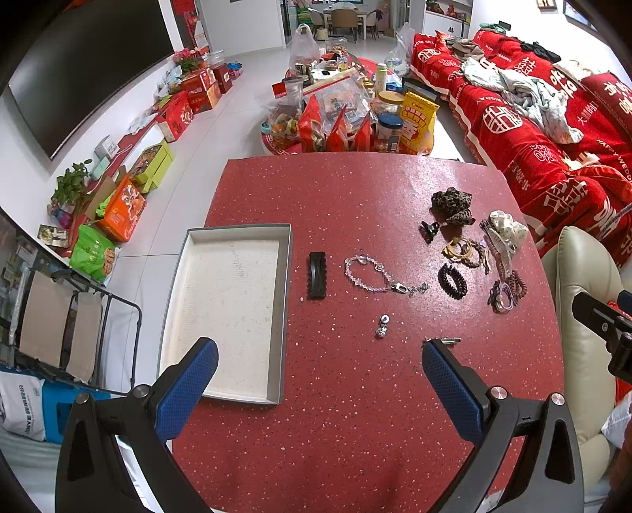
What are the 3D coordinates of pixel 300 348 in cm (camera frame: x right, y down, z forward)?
(-2.8, 11.8, 35.2)

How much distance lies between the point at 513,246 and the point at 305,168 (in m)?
0.490

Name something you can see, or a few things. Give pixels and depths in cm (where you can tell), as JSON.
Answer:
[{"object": "clear beaded bracelet", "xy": [375, 274]}, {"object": "small silver charm", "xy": [382, 326], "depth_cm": 35.7}, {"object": "grey tray", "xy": [281, 315], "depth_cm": 37.2}, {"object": "black hair clip", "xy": [317, 274], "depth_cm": 39.7}, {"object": "red speckled table", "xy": [355, 190], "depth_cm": 48.4}]

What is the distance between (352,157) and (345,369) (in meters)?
0.460

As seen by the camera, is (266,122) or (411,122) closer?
(411,122)

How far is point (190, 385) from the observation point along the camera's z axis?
8.0 centimetres

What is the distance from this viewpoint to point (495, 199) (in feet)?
1.524

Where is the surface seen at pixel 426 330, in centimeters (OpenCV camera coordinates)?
(17.1, 9.5, 35.0)

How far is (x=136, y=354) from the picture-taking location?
88.3 centimetres

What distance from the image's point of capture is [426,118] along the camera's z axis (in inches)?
26.69

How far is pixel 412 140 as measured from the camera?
2.533 feet

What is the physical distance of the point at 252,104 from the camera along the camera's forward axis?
1809mm

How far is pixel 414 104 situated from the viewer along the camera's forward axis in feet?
2.236

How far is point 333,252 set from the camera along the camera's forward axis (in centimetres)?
42.1

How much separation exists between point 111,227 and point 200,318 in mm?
1261

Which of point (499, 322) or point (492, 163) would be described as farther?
point (492, 163)

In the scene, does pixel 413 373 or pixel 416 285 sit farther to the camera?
pixel 416 285

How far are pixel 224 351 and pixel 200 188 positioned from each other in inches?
50.96
